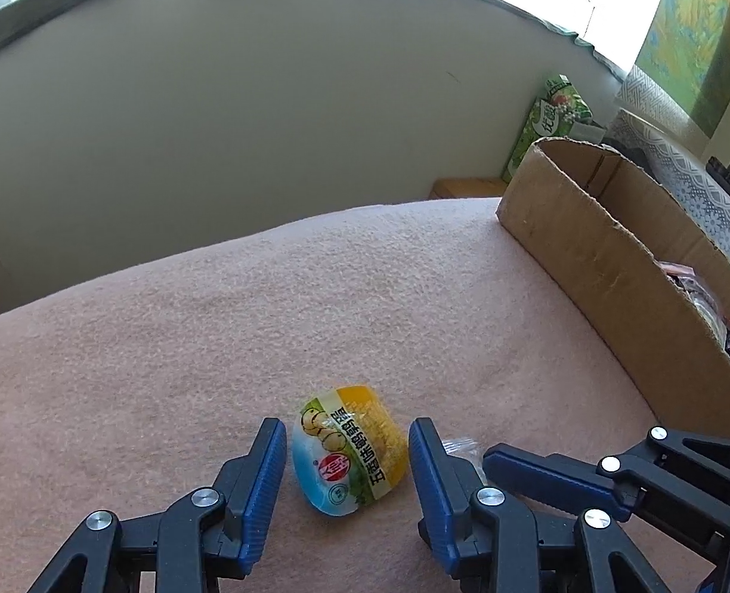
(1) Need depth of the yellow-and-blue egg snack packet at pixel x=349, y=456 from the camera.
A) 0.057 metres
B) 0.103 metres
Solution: B
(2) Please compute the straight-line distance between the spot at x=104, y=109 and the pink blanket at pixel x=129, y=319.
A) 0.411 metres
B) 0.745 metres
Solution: A
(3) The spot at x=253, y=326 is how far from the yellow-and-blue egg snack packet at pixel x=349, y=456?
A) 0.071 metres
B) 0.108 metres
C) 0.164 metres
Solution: A
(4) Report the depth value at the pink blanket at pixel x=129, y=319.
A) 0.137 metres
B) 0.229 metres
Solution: A
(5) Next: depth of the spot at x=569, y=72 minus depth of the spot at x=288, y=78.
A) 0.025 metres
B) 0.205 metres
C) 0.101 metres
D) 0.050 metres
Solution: B
